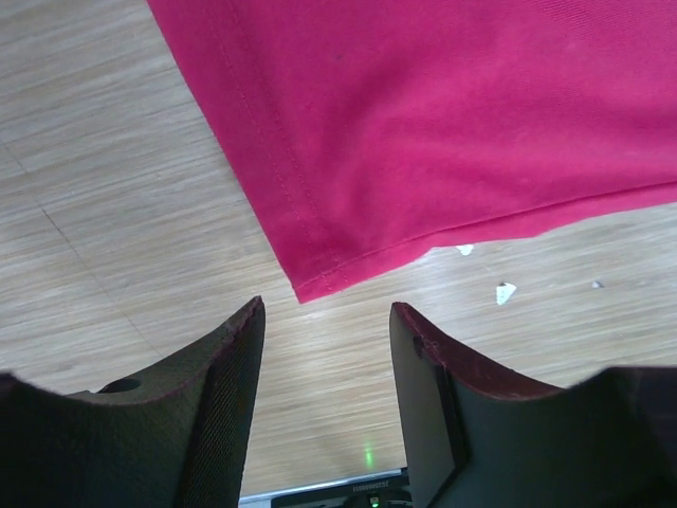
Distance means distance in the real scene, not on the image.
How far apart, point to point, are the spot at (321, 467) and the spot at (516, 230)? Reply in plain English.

The straight-line distance between the spot at (321, 467) and the spot at (516, 230) is 277 mm.

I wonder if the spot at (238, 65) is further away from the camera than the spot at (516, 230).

no

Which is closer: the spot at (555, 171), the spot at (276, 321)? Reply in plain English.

Of the spot at (555, 171) and the spot at (276, 321), the one in front from the camera's view is the spot at (555, 171).

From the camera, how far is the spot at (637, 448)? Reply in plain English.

The estimated depth of the spot at (637, 448) from the camera is 35 mm.

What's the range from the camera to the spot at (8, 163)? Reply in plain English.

The range from the camera to the spot at (8, 163) is 132 mm.

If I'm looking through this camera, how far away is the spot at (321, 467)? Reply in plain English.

The scene depth at the spot at (321, 467) is 347 mm.

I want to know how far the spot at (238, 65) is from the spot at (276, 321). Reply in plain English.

From the spot at (238, 65) to the spot at (276, 321) it is 121 mm.

